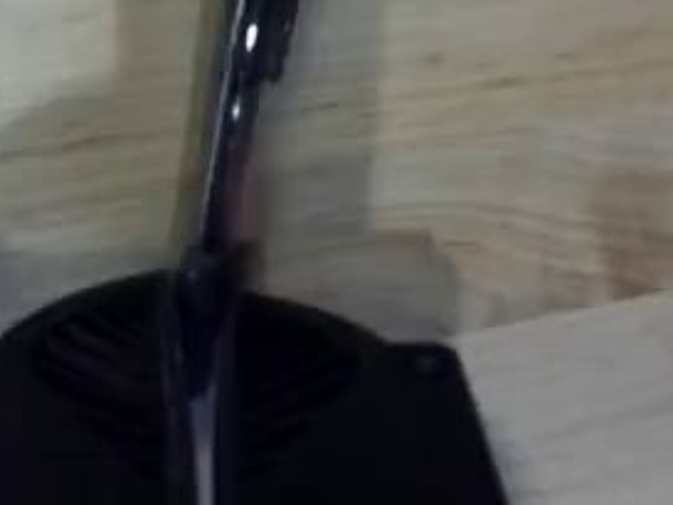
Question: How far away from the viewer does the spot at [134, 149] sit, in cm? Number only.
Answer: 19.7

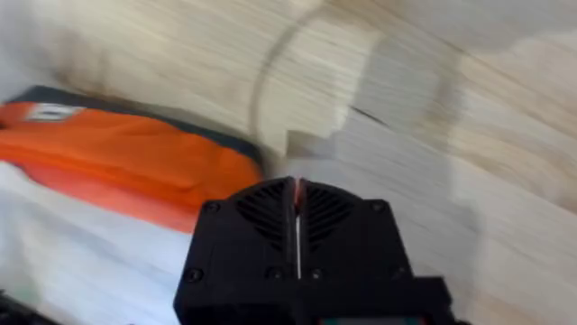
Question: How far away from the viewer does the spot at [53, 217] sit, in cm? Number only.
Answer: 33.7

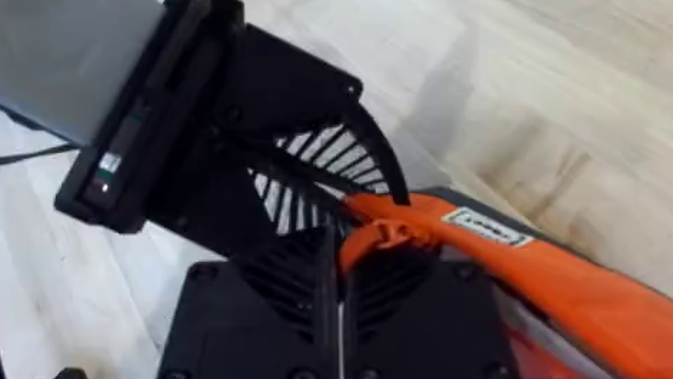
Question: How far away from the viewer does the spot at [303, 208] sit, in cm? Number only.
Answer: 21.6

